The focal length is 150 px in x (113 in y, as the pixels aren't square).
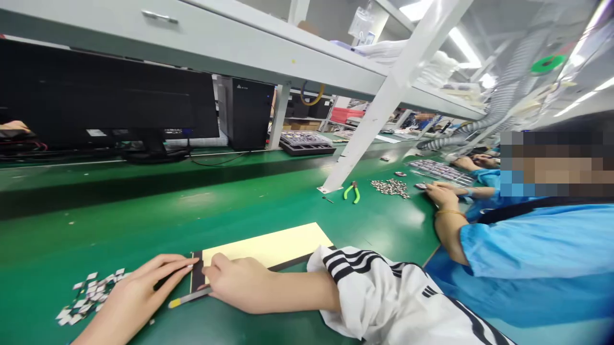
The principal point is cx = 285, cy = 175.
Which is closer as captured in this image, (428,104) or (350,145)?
(350,145)

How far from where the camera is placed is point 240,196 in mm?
428

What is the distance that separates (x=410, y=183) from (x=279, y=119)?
2.231 feet

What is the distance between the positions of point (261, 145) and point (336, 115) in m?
1.868

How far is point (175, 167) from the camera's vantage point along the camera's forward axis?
1.712ft

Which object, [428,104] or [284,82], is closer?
[428,104]

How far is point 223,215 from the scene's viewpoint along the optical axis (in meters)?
0.357

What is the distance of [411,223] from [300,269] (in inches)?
14.82

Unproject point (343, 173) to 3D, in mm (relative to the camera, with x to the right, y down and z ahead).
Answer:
(177, -7, 452)

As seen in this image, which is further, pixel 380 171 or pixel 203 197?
pixel 380 171

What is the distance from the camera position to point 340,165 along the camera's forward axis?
17.24 inches

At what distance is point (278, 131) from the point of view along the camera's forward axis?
686 millimetres

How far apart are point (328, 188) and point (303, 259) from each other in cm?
28.8

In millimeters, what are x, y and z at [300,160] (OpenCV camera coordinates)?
(68, -89, 687)

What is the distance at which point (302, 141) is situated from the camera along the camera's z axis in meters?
0.803

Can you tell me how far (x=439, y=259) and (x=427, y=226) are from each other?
169 mm

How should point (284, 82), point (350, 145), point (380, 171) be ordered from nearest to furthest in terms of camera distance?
point (350, 145) → point (284, 82) → point (380, 171)

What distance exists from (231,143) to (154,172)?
1.056ft

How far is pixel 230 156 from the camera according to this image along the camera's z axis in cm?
62.5

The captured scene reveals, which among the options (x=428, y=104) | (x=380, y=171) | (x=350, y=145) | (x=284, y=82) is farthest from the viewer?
(x=380, y=171)

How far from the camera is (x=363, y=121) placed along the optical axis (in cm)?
35.2

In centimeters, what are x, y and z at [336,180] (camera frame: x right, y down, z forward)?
(16.4, 2.4, 47.8)

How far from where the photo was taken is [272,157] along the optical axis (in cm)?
69.5
